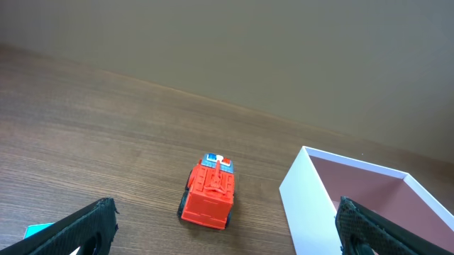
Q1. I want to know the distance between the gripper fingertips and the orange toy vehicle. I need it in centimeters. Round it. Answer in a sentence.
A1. Right now, the orange toy vehicle is 16 cm from the gripper tips.

